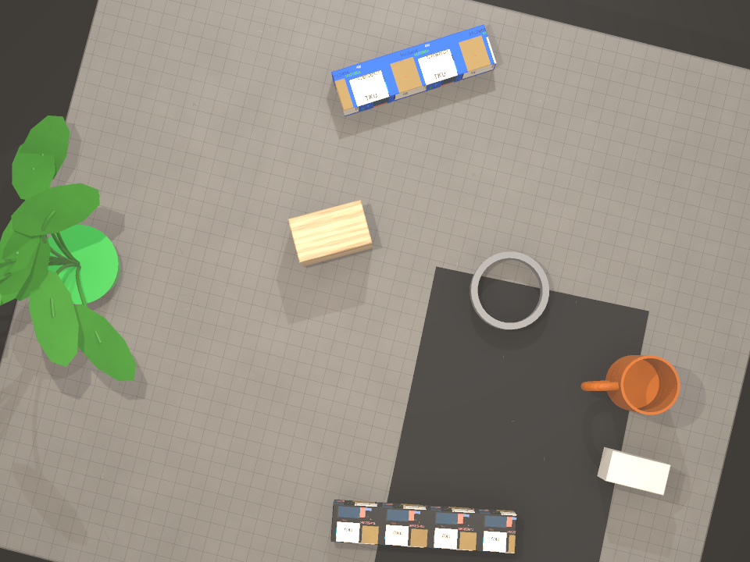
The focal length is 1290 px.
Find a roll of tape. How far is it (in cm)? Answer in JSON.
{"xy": [536, 271], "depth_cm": 150.9}
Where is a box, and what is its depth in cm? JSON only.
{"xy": [423, 526], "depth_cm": 147.9}
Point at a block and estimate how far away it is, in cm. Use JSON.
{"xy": [330, 233], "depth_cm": 146.7}
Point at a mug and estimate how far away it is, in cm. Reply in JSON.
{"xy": [641, 384], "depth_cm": 152.1}
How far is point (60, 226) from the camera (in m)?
1.227
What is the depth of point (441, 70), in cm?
150.9
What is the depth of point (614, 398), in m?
1.493
